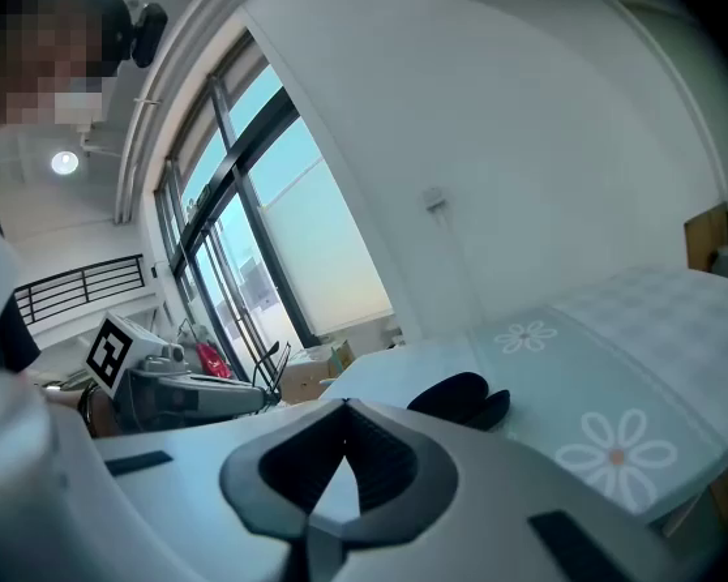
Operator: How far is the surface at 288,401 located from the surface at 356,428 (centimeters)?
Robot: 140.0 centimeters
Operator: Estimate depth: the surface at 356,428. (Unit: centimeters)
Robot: 8.5 centimeters
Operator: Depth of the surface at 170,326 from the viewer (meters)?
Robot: 2.402 meters
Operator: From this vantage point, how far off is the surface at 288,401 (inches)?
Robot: 46.7 inches
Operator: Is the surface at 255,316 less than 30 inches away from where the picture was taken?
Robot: nope
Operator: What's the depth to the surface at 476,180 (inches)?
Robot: 27.8 inches
